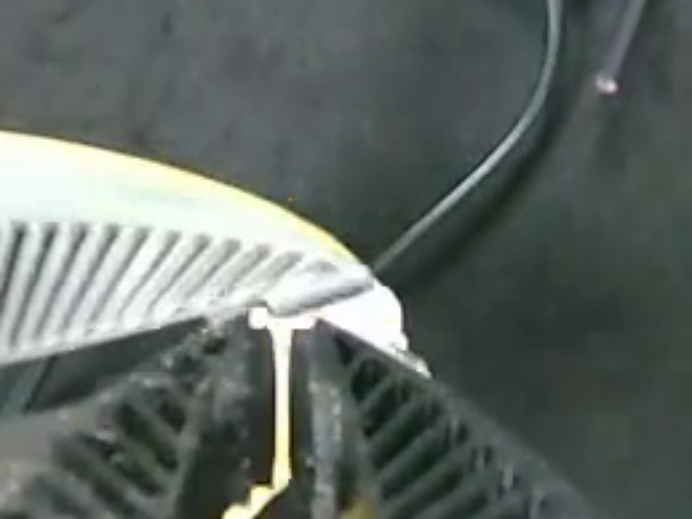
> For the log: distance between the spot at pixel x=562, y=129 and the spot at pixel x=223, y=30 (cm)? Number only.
7.4
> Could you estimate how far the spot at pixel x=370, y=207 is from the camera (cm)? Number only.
25.2
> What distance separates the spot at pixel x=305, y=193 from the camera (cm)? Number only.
25.2
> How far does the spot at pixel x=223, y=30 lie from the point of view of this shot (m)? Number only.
0.253
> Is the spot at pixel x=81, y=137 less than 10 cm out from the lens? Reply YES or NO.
NO.
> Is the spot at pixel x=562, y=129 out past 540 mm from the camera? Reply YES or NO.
NO.
